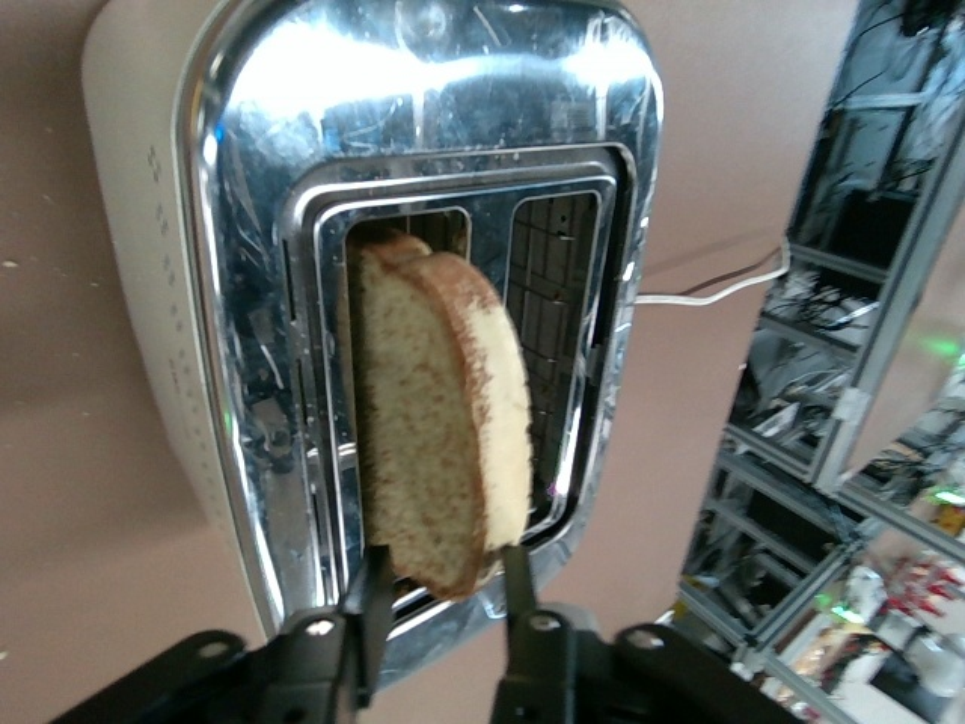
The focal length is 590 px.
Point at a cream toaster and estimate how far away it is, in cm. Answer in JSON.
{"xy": [422, 91], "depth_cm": 13.0}
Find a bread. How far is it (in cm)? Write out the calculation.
Position in the image: (439, 439)
Endpoints: (436, 252), (451, 600)
Span in the image = sqrt((451 - 436)^2 + (600 - 252)^2) = 348 px
Real span ≈ 10.1 cm
Distance from the camera = focal length * real span / span in the image = 590 * 10.1 / 348 = 17.1 cm
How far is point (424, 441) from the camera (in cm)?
16.1
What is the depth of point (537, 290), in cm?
21.3
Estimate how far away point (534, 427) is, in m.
0.245
